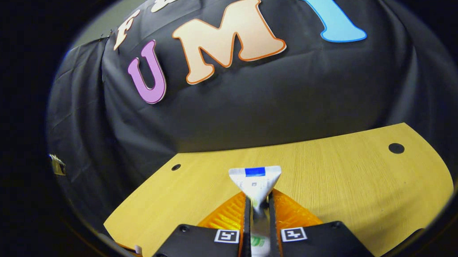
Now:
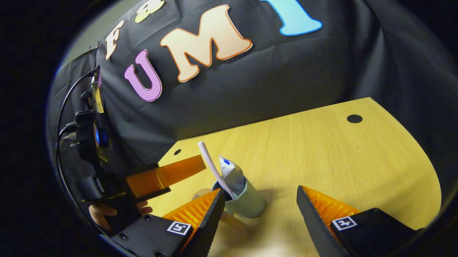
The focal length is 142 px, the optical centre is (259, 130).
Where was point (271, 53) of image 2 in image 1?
[309, 59]
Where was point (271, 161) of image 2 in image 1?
[307, 205]
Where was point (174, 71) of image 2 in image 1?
[183, 69]
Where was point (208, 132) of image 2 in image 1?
[216, 150]
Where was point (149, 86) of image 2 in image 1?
[152, 85]
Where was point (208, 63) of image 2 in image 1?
[227, 64]
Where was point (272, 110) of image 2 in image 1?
[300, 131]
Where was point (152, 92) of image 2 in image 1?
[155, 92]
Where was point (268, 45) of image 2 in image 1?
[305, 50]
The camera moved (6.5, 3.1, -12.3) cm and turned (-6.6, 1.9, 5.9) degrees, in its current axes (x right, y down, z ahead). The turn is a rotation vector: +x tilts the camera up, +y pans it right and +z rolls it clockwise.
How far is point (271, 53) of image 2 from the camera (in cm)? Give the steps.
Same point in image 1: (309, 59)
Lens distortion: too large to triangulate
Estimated depth ~ 46.6 cm
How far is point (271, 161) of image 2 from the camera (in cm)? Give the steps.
Same point in image 1: (307, 205)
Lens distortion: too large to triangulate
Estimated depth ~ 36.4 cm
